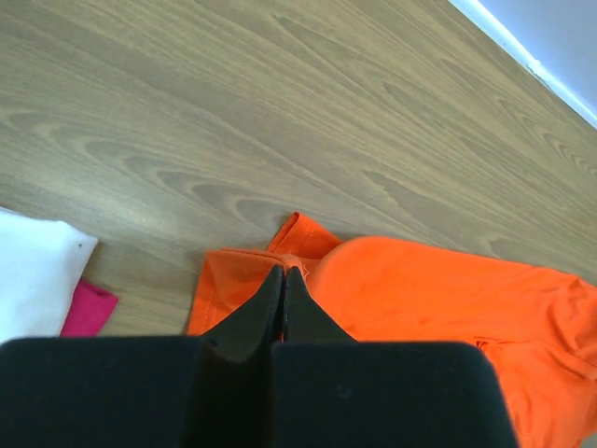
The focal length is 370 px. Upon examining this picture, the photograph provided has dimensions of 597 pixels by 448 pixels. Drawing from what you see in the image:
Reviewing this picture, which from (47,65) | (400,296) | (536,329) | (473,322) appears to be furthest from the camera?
(536,329)

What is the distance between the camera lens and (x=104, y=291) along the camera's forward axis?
0.808ft

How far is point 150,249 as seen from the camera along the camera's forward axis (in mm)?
265

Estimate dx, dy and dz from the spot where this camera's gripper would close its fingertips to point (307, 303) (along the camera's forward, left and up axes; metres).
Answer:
(-0.047, -0.008, -0.002)

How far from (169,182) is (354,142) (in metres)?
0.171

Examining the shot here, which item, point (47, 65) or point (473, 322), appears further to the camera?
point (473, 322)

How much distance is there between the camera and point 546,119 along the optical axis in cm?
47.9

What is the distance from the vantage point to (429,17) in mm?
394

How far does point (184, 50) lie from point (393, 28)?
216 millimetres

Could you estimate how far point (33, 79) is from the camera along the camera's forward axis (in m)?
0.238

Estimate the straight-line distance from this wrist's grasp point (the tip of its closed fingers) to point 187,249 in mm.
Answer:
149

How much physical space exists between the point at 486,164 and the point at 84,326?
16.73 inches

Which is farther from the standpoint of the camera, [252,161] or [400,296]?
[400,296]

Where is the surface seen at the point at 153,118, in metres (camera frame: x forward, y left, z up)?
(0.269, 0.109, 0.082)

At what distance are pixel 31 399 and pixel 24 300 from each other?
199mm

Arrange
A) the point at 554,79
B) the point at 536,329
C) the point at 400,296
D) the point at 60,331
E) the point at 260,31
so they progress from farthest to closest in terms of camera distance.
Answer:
1. the point at 554,79
2. the point at 536,329
3. the point at 400,296
4. the point at 260,31
5. the point at 60,331

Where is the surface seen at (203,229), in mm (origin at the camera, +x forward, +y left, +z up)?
(282, 75, -1)

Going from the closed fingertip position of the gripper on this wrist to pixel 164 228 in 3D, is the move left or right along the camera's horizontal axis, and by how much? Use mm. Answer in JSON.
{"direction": "left", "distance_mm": 94}

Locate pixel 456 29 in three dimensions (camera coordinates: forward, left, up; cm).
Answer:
(41.1, -17.7, 22.6)

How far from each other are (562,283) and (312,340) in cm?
50.3

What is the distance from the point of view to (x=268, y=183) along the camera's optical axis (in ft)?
1.001

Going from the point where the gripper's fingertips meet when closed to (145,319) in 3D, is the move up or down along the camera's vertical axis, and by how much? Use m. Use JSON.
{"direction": "down", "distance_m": 0.047}

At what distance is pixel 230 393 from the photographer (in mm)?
50

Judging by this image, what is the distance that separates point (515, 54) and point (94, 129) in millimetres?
486

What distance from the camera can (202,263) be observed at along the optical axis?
11.03 inches

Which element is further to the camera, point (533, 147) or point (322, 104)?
point (533, 147)

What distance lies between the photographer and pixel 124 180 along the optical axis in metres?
0.259
